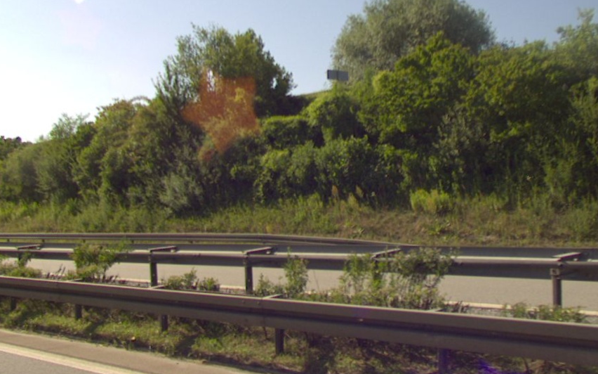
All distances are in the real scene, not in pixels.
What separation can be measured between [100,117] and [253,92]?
13.1 meters

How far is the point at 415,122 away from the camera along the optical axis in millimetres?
27002

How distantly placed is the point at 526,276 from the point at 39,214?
4278 centimetres

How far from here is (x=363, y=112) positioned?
29.9 metres

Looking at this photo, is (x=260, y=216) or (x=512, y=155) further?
(x=260, y=216)

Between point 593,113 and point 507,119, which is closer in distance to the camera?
point 593,113

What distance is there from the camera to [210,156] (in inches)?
1370

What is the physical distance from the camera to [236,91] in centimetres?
3652

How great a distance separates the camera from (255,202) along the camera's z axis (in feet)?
106

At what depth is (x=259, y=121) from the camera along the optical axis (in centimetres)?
3480

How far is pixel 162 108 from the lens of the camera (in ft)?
124

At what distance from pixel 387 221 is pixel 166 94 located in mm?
16817

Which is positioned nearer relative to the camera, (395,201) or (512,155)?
(512,155)

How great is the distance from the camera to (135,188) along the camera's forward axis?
38665 mm

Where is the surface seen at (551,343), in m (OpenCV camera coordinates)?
(1.90, 1.14, 5.28)

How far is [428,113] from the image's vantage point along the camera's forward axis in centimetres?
2826

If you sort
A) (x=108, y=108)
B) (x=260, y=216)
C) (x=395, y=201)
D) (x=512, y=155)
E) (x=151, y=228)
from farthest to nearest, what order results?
(x=108, y=108) → (x=151, y=228) → (x=260, y=216) → (x=395, y=201) → (x=512, y=155)

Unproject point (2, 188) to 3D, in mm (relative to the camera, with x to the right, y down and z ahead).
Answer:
(-21243, 61, 49561)

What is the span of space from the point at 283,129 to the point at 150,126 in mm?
9195

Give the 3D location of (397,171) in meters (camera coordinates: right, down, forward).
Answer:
(3.95, -0.58, 28.30)

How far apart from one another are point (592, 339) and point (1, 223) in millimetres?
48558

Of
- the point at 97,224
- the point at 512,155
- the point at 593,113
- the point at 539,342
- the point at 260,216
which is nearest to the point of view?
the point at 539,342

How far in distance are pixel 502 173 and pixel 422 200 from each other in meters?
2.98
